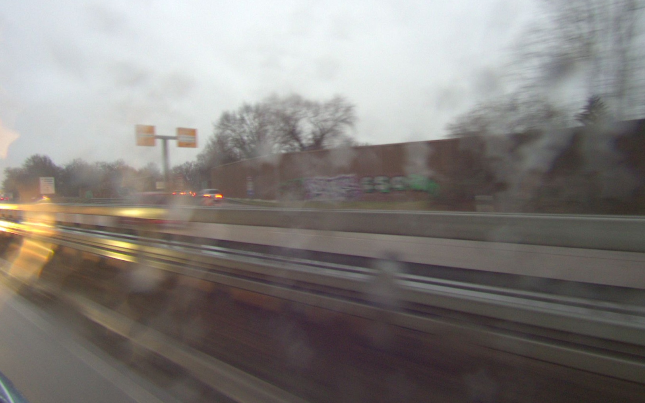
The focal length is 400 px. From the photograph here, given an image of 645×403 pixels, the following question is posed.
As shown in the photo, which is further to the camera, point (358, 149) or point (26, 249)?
point (358, 149)

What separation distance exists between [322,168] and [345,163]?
103 inches

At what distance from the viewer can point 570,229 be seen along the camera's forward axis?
2.39m

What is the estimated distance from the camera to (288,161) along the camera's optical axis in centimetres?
4032

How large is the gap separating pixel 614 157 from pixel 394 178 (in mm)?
15655

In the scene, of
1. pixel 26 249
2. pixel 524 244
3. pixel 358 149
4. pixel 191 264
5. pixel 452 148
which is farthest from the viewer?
pixel 191 264

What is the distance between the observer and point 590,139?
78.2ft

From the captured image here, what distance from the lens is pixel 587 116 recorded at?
1953 cm

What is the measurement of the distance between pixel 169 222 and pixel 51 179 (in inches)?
3488

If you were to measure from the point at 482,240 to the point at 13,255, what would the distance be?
1111cm

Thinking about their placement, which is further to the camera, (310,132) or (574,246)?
(310,132)

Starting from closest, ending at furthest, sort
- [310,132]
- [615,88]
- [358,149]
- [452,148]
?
[615,88]
[452,148]
[358,149]
[310,132]

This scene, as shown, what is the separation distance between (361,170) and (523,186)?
1429 centimetres

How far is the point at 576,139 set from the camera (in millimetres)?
24462

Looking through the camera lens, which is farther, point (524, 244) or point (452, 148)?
point (452, 148)

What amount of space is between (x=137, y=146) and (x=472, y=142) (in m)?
28.2

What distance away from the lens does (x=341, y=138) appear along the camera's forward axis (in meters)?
44.0

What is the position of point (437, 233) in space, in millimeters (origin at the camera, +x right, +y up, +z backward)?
(843, -223, -2935)

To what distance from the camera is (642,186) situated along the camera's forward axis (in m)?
18.2

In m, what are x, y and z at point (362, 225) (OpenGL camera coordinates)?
(0.33, -0.19, -3.36)

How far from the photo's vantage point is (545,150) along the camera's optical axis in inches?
911

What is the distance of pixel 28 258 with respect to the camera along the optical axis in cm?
919

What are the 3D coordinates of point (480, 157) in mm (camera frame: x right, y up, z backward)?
(10184, 2751, -25617)
